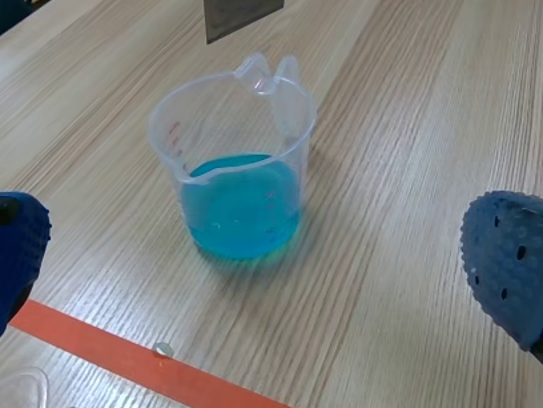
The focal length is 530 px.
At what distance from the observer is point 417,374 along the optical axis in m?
0.272

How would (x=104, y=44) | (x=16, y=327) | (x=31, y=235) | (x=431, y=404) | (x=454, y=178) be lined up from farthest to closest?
(x=104, y=44) > (x=454, y=178) > (x=16, y=327) > (x=431, y=404) > (x=31, y=235)

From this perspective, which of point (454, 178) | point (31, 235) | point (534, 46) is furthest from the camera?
point (534, 46)

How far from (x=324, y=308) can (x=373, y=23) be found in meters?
0.336

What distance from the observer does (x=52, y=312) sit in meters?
0.305

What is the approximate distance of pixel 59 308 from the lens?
1.007 feet

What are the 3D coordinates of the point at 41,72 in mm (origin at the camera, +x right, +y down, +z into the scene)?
(-235, -135, 511)

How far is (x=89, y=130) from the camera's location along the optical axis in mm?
434

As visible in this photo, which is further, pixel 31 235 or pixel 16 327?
pixel 16 327

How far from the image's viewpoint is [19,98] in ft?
1.569

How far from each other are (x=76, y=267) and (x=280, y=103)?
0.548 feet

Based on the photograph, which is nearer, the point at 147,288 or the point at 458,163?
the point at 147,288

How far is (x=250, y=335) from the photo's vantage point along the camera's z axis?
291mm

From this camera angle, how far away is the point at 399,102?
433 millimetres

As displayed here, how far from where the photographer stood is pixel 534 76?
0.446 m

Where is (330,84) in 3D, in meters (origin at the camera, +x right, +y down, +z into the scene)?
(0.050, -0.103, 0.457)

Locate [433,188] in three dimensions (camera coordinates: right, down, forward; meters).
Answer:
(0.107, -0.010, 0.362)

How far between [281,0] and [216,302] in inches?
6.66

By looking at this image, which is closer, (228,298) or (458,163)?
(228,298)

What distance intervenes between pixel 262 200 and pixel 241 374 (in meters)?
0.093

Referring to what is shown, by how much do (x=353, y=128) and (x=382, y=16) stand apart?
18.5 cm

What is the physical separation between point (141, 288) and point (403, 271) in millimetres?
156

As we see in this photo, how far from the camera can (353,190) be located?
14.39 inches
